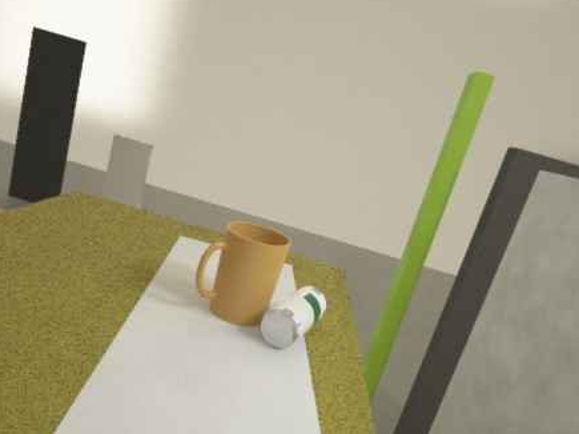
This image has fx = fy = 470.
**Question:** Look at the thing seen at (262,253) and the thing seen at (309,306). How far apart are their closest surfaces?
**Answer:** approximately 11 mm

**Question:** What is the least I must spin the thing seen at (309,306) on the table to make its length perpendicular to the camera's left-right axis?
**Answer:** approximately 19 deg

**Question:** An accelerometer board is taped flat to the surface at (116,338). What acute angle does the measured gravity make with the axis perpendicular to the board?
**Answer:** approximately 3 deg

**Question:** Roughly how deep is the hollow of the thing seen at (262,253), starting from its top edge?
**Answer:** approximately 119 mm

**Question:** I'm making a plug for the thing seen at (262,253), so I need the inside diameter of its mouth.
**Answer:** approximately 86 mm

